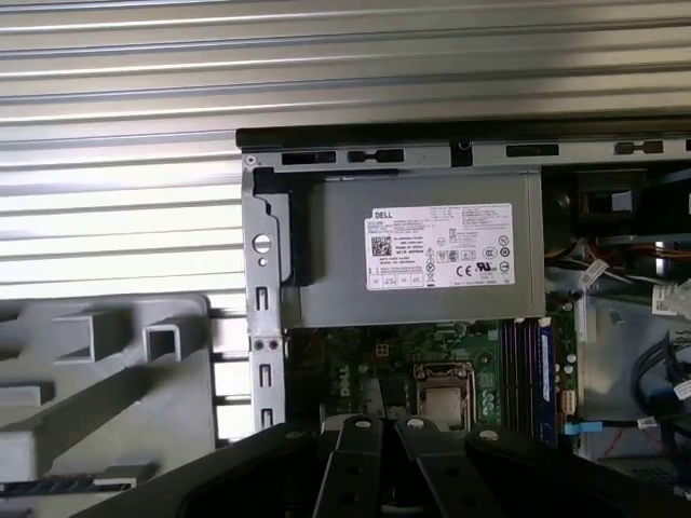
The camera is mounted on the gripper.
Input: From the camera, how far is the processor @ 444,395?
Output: 36.5 centimeters
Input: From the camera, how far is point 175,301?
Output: 37.7 centimeters
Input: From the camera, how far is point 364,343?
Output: 36.9 centimeters
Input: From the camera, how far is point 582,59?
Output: 36.8 centimeters
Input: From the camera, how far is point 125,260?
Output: 37.9 centimeters
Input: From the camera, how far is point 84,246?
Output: 37.9 centimeters
